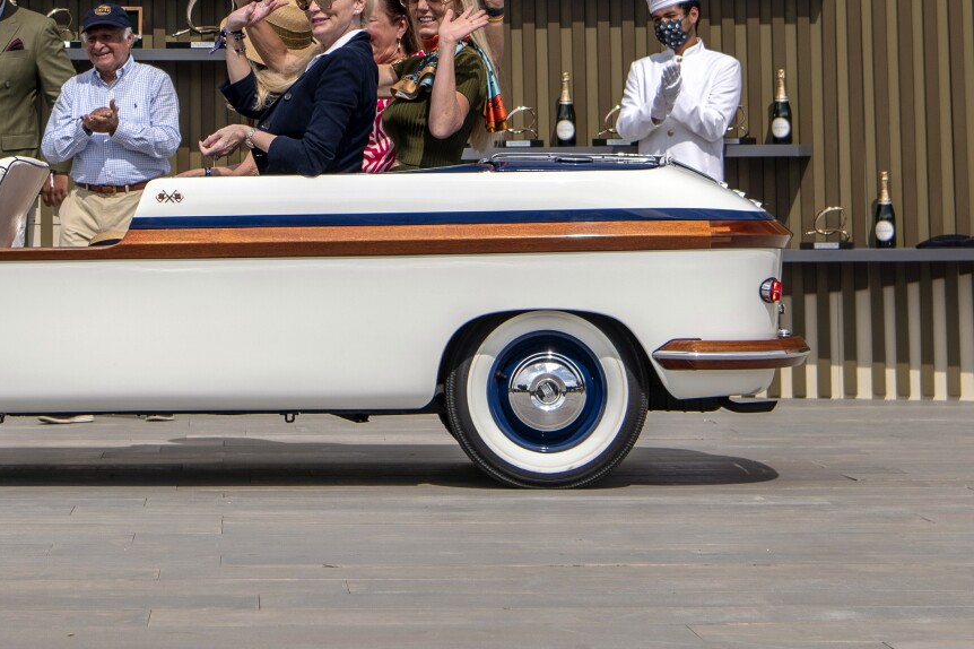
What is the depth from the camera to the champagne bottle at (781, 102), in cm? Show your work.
Opposite edges: (780, 68), (780, 144)
Real span across the line of sight: about 38.8 cm
Apparent span = 144 - 68 = 76 px
Focal length: about 4020 px
Depth = focal length * real span / apparent span = 4020 * 38.8 / 76 = 2052.3 cm
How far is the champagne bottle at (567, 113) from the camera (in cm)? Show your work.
Opposite edges: (565, 71), (565, 146)
Real span across the line of sight: about 38.6 cm
Apparent span = 146 - 71 = 75 px
Depth = focal length * real span / apparent span = 4020 * 38.6 / 75 = 2069.0 cm
